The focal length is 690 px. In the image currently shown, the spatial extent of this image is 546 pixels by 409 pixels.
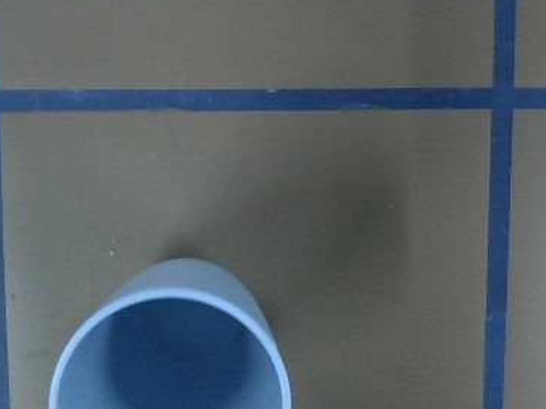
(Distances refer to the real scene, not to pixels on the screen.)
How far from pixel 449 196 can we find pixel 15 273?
206 mm

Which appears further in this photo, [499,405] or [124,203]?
[499,405]

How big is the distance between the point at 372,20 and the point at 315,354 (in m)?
0.158

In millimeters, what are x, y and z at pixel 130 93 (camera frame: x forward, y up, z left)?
(312, 50, 65)

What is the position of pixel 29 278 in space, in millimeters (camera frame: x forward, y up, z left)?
(321, -35, 114)

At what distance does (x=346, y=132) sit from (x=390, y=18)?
0.054m

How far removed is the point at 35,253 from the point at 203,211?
0.266 feet

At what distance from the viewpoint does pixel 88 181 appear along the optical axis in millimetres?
316

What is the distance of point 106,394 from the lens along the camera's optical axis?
26.9cm

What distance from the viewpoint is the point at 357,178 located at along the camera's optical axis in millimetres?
323

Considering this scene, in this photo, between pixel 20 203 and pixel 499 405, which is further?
pixel 499 405

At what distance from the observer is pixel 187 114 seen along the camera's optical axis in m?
0.314

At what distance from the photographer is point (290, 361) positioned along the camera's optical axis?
33.3cm

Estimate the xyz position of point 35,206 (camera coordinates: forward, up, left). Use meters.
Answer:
(0.316, -0.001, 0.110)

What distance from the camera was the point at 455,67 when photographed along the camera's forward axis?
318 millimetres

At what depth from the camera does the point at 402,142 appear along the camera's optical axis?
322 millimetres

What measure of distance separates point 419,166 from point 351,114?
40 millimetres

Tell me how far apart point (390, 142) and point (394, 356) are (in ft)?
0.336

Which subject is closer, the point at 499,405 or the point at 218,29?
the point at 218,29

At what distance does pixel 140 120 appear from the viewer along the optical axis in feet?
1.029

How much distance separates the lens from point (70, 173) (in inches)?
12.41
